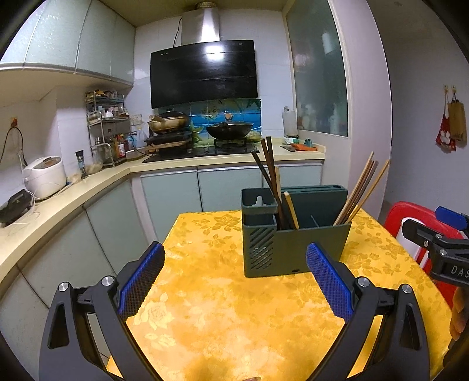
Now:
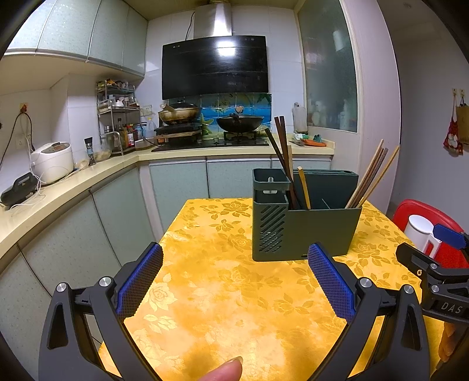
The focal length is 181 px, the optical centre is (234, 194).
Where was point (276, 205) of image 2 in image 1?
[264, 227]
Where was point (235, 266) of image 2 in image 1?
[228, 283]
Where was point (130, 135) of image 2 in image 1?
[121, 145]
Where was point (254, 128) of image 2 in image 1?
[244, 134]
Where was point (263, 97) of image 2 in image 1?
[252, 102]
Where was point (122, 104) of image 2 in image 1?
[111, 115]
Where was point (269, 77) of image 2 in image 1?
[258, 81]
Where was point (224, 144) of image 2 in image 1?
[215, 153]
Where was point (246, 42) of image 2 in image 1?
[234, 46]
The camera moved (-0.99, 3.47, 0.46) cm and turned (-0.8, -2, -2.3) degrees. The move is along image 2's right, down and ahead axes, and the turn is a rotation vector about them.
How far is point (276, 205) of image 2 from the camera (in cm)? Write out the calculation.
In image 1: (264, 227)
Lens distortion: small
Corrected for the turn = (264, 227) rotated by (0.8, 2, 2.3) degrees = (269, 226)
Shift in y = 226 - 205 = 21 px
Pixels from centre = 226 - 194 = 32 px
Depth = (focal length × move down - pixels from centre × move ahead) / shift = (181 × 3.47 - 32 × 0.46) / 21 = (628.07 - 14.72) / 21 = 613.35 / 21 = 29.2 cm
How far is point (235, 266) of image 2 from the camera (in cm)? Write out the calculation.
In image 1: (228, 283)
Lens distortion: too large to triangulate
Estimated depth ≈ 32.4 cm
